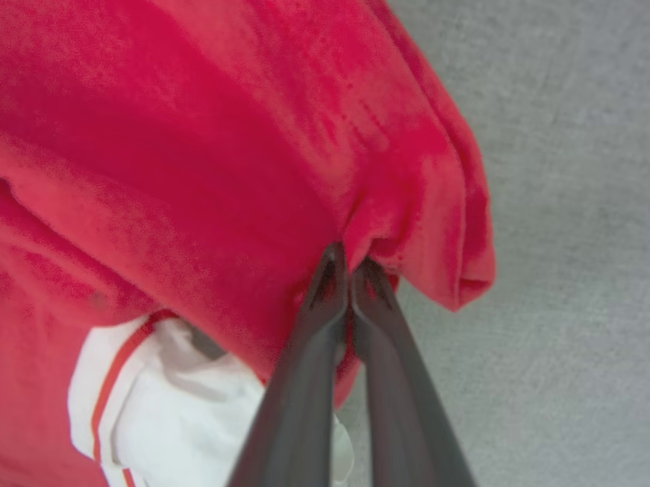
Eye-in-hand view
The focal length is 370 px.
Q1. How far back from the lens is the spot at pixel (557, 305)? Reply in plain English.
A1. 0.137 m or so.

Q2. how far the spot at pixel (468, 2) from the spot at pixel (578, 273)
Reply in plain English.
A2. Estimated: 0.102 m.

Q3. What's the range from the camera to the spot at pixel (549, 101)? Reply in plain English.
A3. Depth: 0.104 m.

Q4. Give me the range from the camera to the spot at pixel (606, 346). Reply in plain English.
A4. Depth: 0.148 m.

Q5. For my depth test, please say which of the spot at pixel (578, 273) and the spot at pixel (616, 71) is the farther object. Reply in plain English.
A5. The farther one is the spot at pixel (578, 273).

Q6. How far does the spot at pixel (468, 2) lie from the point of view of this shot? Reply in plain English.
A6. Approximately 0.092 m.

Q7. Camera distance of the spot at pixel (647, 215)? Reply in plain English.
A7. 0.122 m from the camera.

